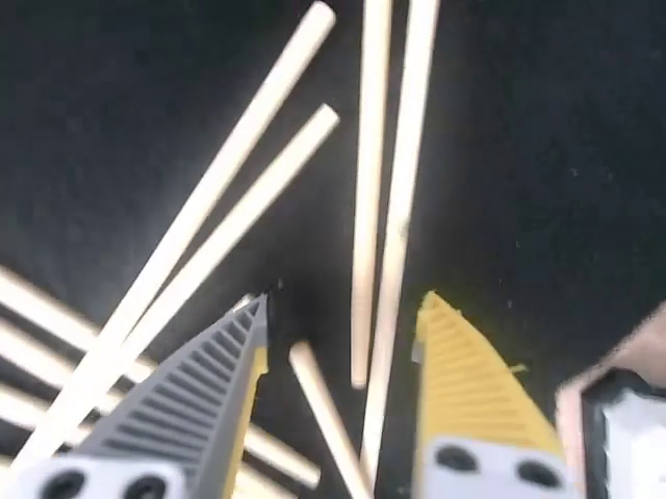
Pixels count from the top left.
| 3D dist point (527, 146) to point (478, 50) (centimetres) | 2.8 |
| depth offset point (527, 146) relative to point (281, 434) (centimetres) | -2.8 |
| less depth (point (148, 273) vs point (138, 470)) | point (138, 470) |
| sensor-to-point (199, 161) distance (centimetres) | 12.7 |
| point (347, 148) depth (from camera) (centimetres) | 12.7 |
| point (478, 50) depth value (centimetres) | 12.0 |
